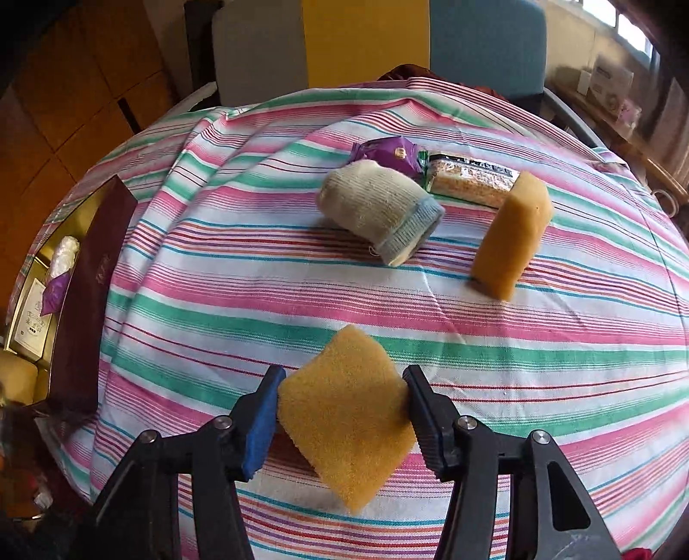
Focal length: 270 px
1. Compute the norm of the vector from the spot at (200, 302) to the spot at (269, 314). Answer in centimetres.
5.5 cm
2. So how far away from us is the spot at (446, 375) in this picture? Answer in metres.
0.135 m
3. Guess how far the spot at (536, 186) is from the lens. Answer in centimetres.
11.1 cm
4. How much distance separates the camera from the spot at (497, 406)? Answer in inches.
4.8 in
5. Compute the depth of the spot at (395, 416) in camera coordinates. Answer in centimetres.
10.1 cm
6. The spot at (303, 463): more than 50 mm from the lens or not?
Yep
